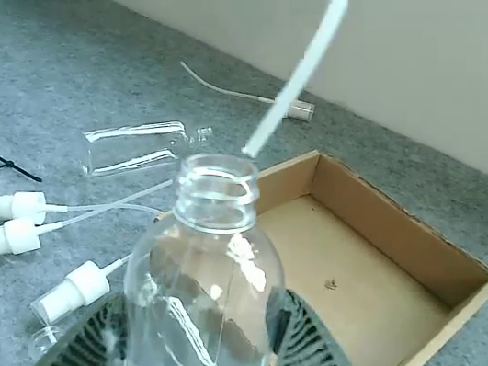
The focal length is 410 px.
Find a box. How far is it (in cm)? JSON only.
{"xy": [348, 268], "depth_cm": 29.9}
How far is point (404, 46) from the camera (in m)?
0.40
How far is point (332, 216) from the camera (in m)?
0.33
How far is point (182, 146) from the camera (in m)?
0.36
